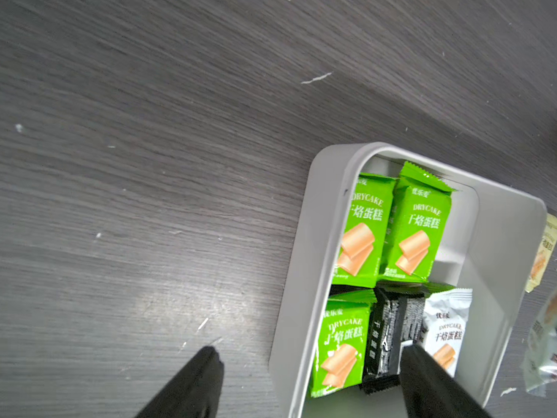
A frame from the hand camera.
Question: Which of the pale yellow packet @ <554, 228> or the white packet @ <447, 305> would a right-to-left scan of the image pass over first?
Answer: the pale yellow packet

Question: If a grasp were aimed at the exact centre of this view, on which side of the white packet @ <447, 305> would the gripper close, left or right?
Answer: left

Question: Suppose the image is mirrored top-to-bottom; is the pale yellow packet @ <554, 228> then positioned higher in it than the white packet @ <447, 305>?
Answer: no

Question: If I tell someone standing where the camera is to look right of the green cookie packet @ <338, 364> to find the pale yellow packet @ <554, 228>, is that correct advice?
Answer: yes

Question: To crop the pale yellow packet @ <554, 228> out of the photo while keeping the white packet @ <447, 305>, which edge should you trim from: bottom or top?
Answer: top

